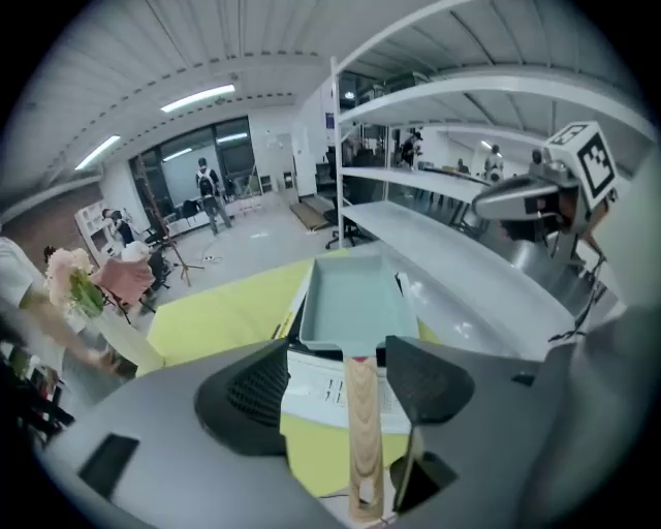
Find the distance between the spot at x=211, y=197 and the camera. Tell me briefly. Answer: I'd say 2.47 m.
What distance separates the spot at x=280, y=245 from the camera? Tell me briefly. Answer: 2.33 m.
From where this photo was taken, how far away is the spot at x=278, y=197? Tell me briefly. Answer: About 3.75 m from the camera.
Who is nearer to the camera, the spot at x=297, y=309 or the spot at x=278, y=172? Tell me briefly. Answer: Should be the spot at x=297, y=309.
Does the gap between the lens and the spot at x=255, y=153 exceed 6 m? Yes or no? Answer: no
what is distance of the spot at x=255, y=174 to the camera
Tell me briefly. Answer: I'd estimate 3.54 m.
Determine the distance from the spot at x=297, y=309 to the spot at x=211, y=197. Tell me briefly. Answer: That's roughly 3.47 m.
